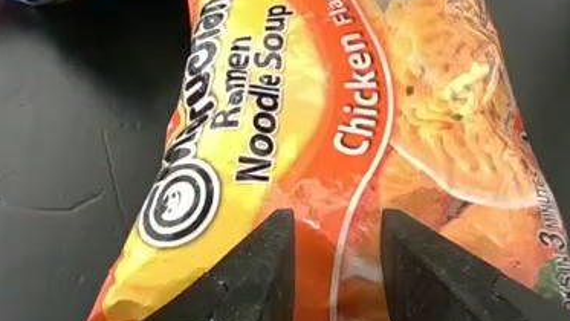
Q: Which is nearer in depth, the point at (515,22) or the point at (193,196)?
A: Should be the point at (193,196).
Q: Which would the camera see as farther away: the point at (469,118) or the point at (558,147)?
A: The point at (558,147) is the farther one.
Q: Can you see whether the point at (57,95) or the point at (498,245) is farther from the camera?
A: The point at (57,95), I'd say.
